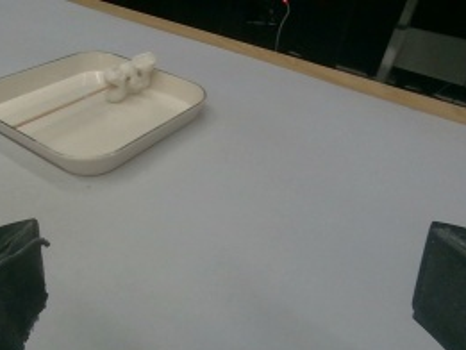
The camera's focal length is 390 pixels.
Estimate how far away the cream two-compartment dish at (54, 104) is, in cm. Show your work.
Physical span ≈ 15.0 cm
Opposite edges: (10, 138), (187, 82)
Apparent span = √((187 - 10)² + (138 - 82)²) = 186 px
Distance from the camera = focal length · physical span / apparent span = 390 · 15.0 / 186 = 31.5 cm
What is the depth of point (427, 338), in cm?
18.7
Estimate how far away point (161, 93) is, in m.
0.347
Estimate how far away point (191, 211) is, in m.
0.243
